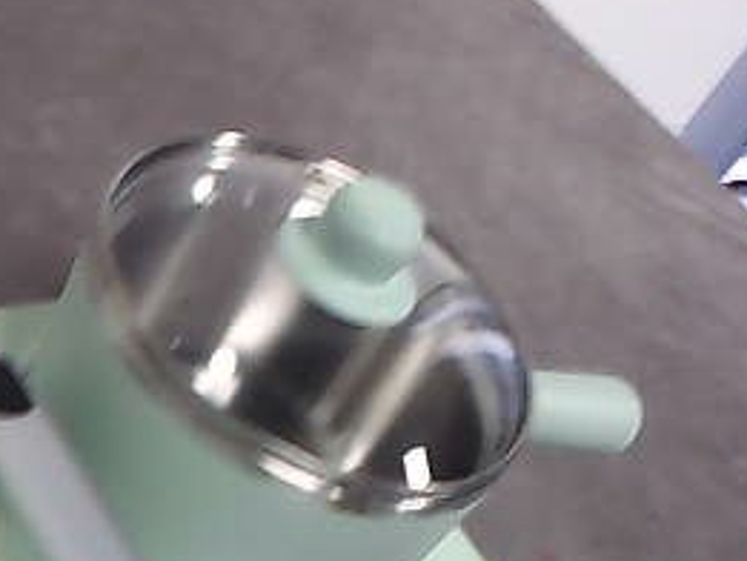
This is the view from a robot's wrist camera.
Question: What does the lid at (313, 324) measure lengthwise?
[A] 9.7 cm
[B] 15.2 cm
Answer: B

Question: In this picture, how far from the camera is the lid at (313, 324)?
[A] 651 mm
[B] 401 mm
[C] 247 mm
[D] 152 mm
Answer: B

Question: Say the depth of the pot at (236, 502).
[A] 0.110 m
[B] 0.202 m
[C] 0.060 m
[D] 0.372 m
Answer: D

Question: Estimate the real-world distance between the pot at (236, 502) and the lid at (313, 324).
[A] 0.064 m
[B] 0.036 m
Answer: A

